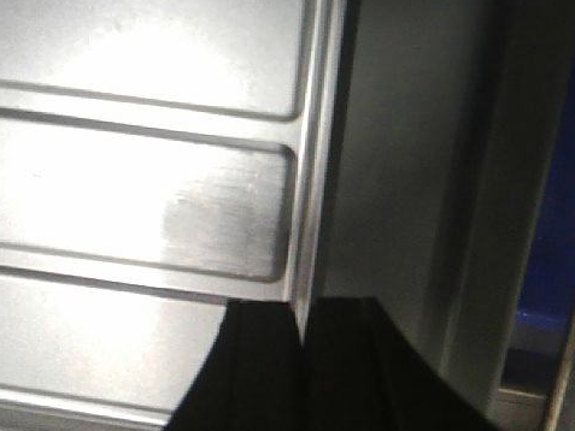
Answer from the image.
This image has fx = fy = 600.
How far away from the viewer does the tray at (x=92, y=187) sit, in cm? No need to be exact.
16
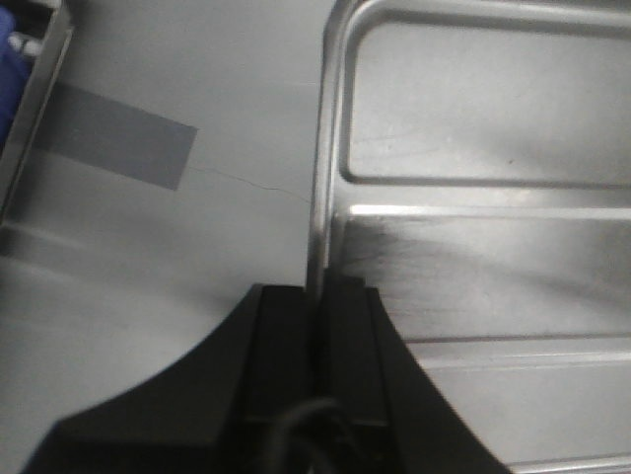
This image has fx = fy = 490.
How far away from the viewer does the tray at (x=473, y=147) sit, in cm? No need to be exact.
14
